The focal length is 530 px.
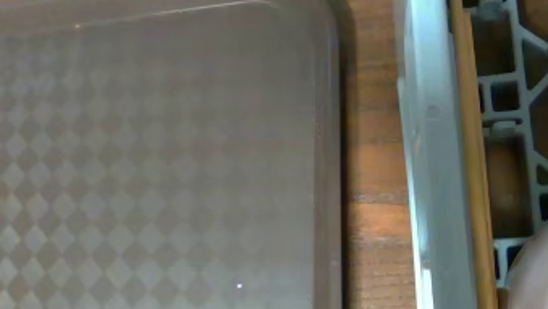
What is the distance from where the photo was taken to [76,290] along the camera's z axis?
0.268 meters

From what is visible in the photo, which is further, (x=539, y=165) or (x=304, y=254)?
(x=304, y=254)

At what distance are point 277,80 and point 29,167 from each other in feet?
0.485

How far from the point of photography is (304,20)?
26.2 cm

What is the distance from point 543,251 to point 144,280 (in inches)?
7.28

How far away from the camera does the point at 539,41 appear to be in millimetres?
216

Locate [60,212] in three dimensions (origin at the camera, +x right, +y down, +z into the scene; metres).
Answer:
(-0.115, 0.032, 0.280)

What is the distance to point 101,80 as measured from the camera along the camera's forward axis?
29.0cm

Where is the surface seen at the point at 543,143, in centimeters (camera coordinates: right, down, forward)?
(11.2, -0.4, 21.9)

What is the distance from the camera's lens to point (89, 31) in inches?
11.75

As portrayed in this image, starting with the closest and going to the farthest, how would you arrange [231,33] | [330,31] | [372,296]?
[372,296] < [330,31] < [231,33]

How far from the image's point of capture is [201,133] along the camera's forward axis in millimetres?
267

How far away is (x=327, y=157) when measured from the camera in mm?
245

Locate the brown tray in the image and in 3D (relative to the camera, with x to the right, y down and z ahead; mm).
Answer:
(92, 178), at (-97, 13, 278)

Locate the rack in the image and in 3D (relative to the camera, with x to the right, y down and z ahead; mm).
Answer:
(432,261), at (40, 27, 132)

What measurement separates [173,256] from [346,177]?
0.093m

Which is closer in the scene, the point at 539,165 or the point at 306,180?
the point at 539,165

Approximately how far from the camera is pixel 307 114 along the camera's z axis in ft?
0.833

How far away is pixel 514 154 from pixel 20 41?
0.274 metres
